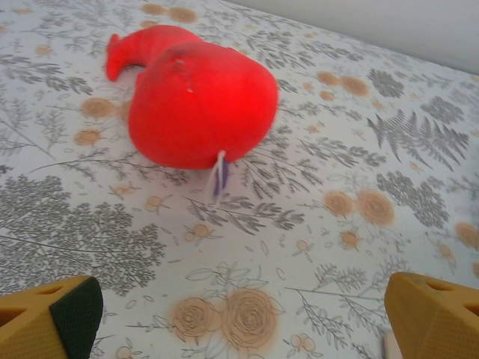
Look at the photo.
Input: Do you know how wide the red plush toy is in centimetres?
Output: 10.4 cm
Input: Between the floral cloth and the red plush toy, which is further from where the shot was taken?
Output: the floral cloth
